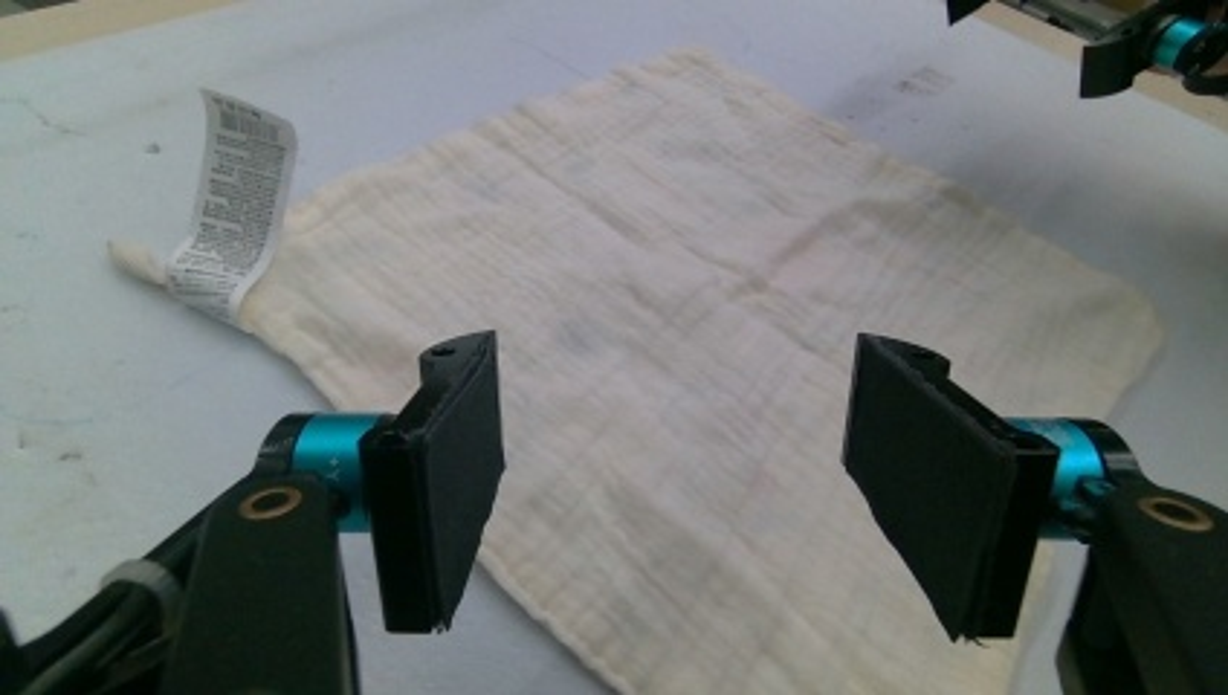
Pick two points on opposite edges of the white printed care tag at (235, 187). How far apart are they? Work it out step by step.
True span ≈ 7.1 cm
Endpoints: (208, 312), (253, 108)
Apparent span = √((253 - 208)² + (312 - 108)²) = 209 px
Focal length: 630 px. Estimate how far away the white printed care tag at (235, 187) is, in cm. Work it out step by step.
Distance from the camera = focal length · true span / apparent span = 630 · 7.1 / 209 = 21.4 cm
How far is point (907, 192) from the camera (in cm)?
32.4
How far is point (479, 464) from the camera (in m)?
0.09
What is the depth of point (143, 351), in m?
0.20
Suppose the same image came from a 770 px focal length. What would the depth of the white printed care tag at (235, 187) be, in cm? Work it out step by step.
Distance from the camera = focal length · true span / apparent span = 770 · 7.1 / 209 = 26.2 cm
